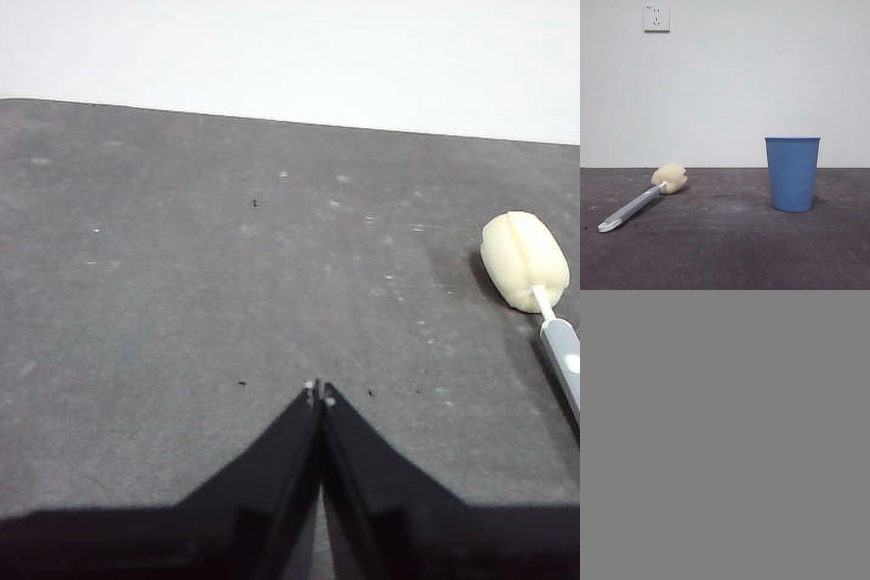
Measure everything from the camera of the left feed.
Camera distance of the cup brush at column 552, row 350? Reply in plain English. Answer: I'd say 0.325 m.
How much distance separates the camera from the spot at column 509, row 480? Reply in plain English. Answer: I'd say 0.262 m.
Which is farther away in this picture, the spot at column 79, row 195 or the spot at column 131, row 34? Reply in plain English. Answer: The spot at column 131, row 34.
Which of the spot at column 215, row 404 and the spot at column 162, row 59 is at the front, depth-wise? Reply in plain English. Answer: Should be the spot at column 215, row 404.
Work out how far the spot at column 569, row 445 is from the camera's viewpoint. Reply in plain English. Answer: Approximately 0.284 m.
